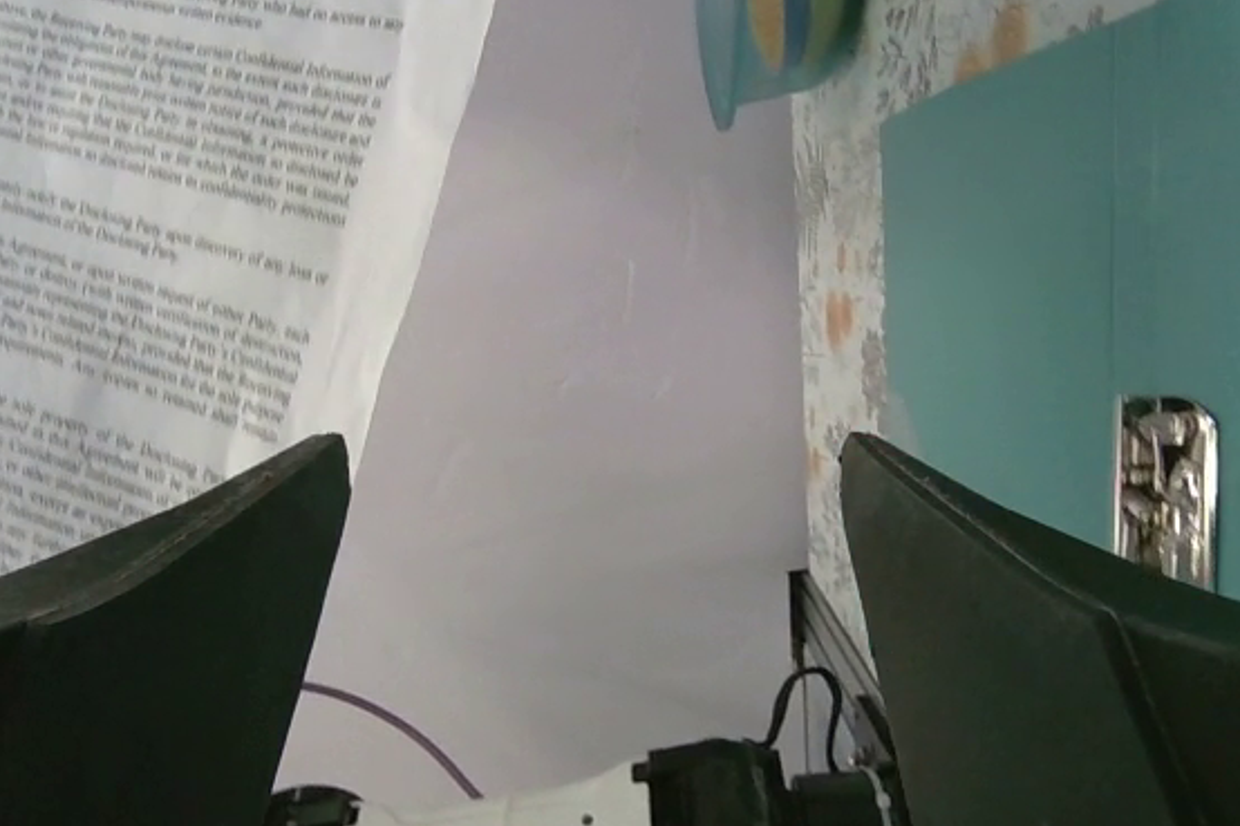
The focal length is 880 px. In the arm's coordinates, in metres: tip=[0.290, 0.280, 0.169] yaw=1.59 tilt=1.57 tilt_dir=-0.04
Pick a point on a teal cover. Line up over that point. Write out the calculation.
Teal cover: pixel (1100, 207)
Going straight down, the gripper lands: right of the image
Gap right in the image ≈ 0.055 m (measured parallel to the ground, though from here the point appears left of the landing spot)
Gap up in the image ≈ -0.125 m
Image right, in the arm's axes = (cos(yaw), sin(yaw)) = (cos(1.59), sin(1.59)) = (-0.019, 1.000)
Image up, in the arm's axes = (-sin(yaw), cos(yaw)) = (-1.000, -0.019)
Move = gap right × image right + gap up × image up = 0.055 × (-0.019, 1.000) + (-0.125) × (-1.000, -0.019) = (0.124, 0.057) m
Goal = tip + move = (0.290, 0.280) + (0.124, 0.057) = (0.414, 0.337) m
Distance to move = √(0.124² + 0.057²) = 0.136 m
Lined up already (within 0.02 m)? 0.136 ≥ 0.02, so no
